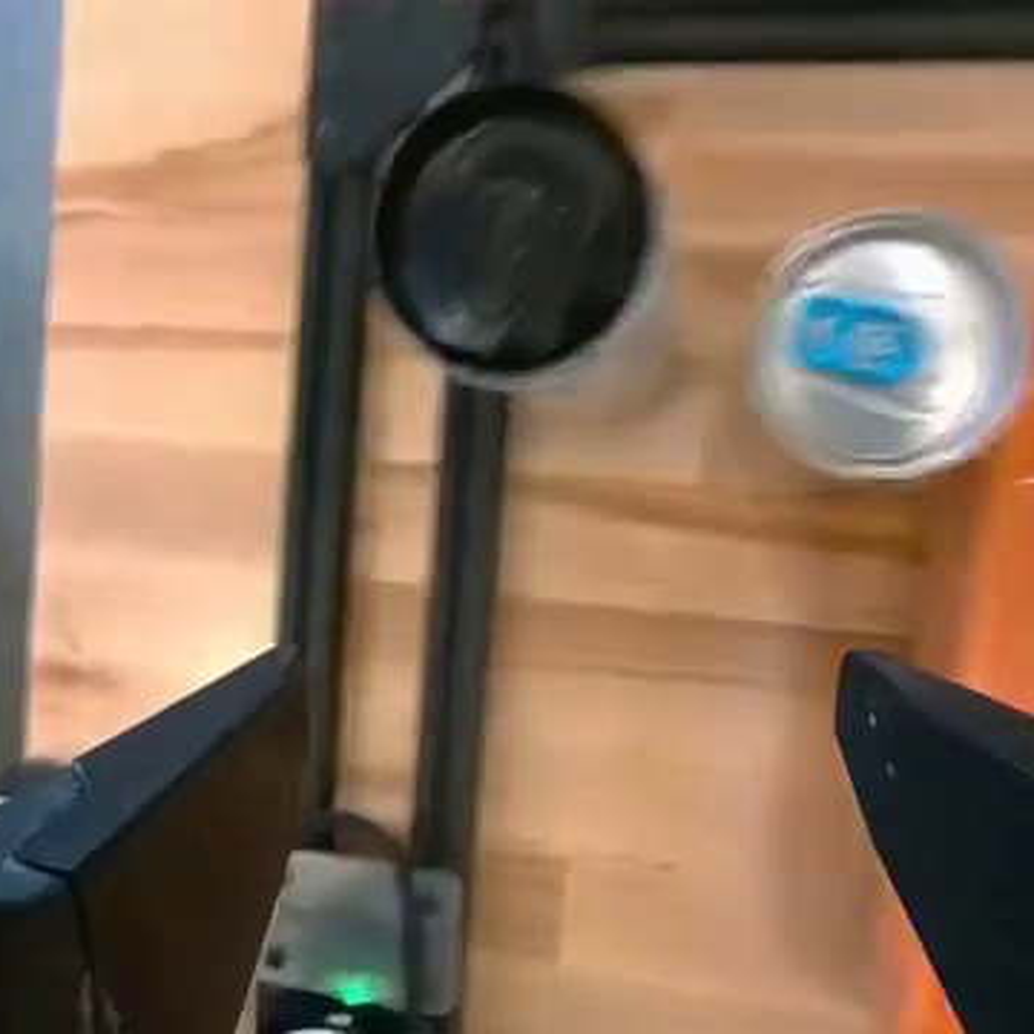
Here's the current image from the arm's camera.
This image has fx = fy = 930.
**What does the dark can measure across? Round it.**
2 in

**How much distance separates the camera from the dark can? Round it.**
7 in

